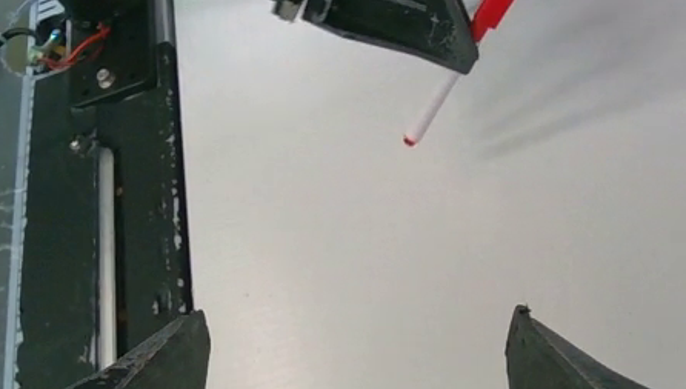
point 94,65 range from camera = 53 cm.
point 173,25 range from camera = 54 cm.
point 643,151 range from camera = 37 cm.
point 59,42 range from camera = 56 cm.
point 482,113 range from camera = 41 cm.
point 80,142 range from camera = 49 cm.
